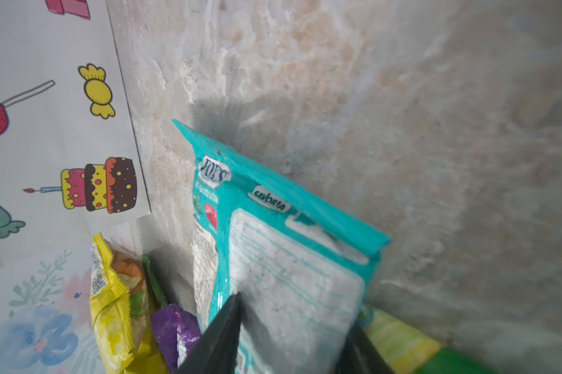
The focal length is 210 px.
In the tool frame, what's the up/down move from the current aim to the teal snack packet at column 291, row 253 (millimetres)? A rough figure will do. Leave out the unit. Positive means down.
-36
